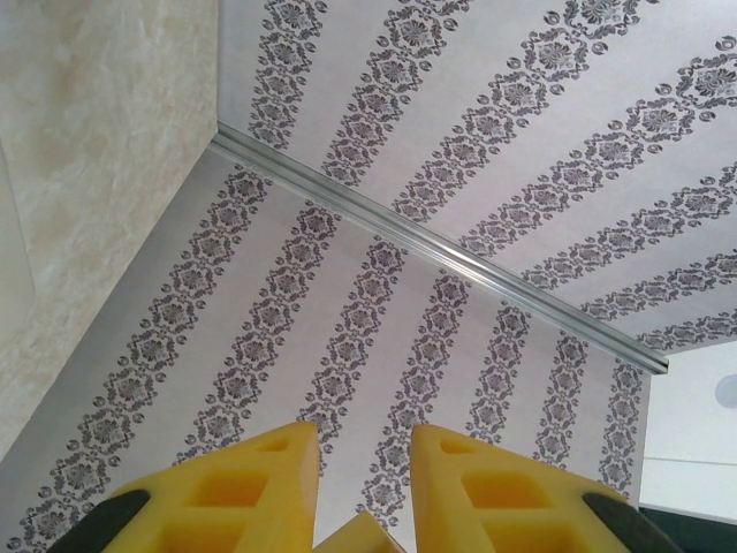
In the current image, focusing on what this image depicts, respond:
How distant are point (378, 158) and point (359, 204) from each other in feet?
0.393

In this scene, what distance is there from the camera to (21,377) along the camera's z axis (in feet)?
1.484

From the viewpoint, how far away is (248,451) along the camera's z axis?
0.251 ft

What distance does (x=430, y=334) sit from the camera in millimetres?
790

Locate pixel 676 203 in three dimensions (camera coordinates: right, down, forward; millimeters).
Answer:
(395, -96, 561)

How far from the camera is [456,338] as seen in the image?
0.804m

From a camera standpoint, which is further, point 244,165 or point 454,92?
point 244,165

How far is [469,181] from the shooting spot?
26.24 inches

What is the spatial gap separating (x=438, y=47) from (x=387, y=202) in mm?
316

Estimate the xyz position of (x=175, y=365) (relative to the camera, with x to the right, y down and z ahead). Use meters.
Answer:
(-0.268, 0.124, 0.653)

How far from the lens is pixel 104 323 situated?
2.067 ft

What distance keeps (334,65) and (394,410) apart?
0.516m

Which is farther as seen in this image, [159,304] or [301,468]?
[159,304]

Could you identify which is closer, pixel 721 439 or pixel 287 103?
pixel 287 103

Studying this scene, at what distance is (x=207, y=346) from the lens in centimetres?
67.5

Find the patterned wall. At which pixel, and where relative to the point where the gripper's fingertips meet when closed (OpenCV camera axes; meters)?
(461, 173), offset (0.145, -0.189, 0.564)

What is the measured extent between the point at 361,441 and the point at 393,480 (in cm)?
7.9

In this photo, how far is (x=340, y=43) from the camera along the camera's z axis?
1.750ft
